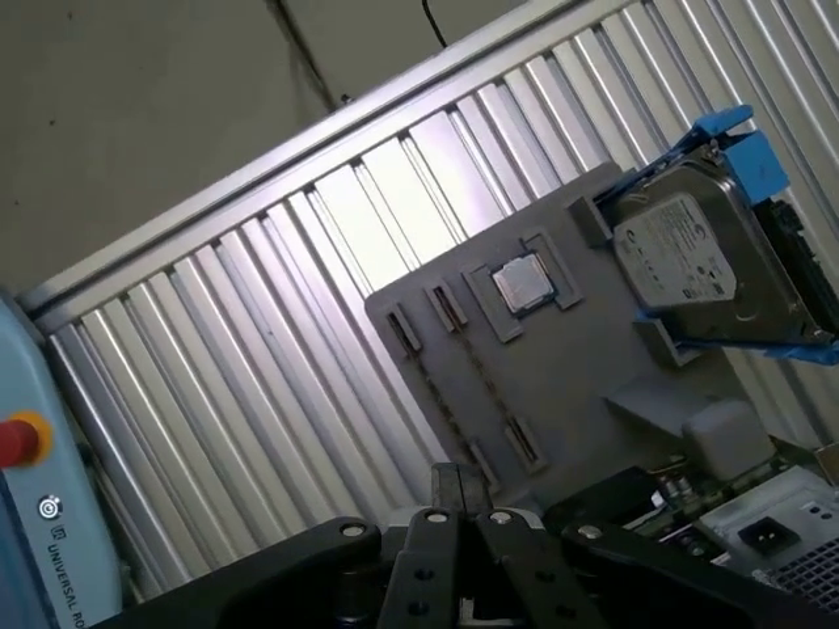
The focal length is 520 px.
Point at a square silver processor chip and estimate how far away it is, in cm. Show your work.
Location: (526, 287)
Endpoints: (512, 261), (535, 306)
Size in pixels = sqrt((535 - 512)^2 + (306 - 261)^2) = 51 px
True size ≈ 3.4 cm
Depth = focal length * true size / size in pixels = 520 * 3.4 / 51 = 34.7 cm
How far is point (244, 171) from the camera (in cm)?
37.4
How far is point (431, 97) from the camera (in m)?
0.371
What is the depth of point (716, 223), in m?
0.236
